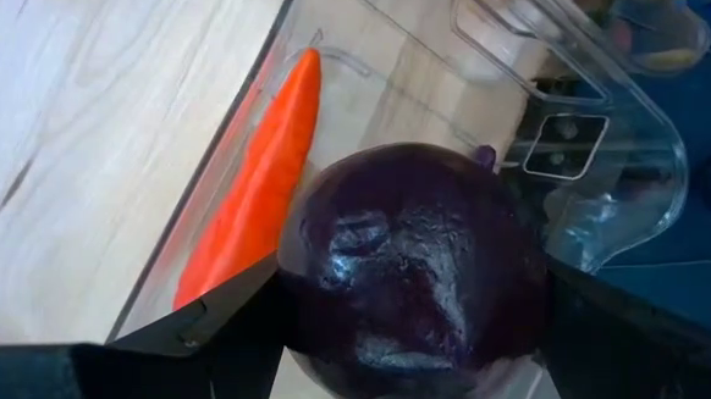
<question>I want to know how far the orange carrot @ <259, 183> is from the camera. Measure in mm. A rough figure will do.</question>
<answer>roughly 191 mm</answer>
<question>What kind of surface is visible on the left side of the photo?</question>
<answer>A light, wood-grained surface</answer>
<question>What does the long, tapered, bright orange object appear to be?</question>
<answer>A carrot</answer>
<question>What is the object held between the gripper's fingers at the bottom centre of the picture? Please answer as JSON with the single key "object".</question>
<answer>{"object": "eggplant"}</answer>
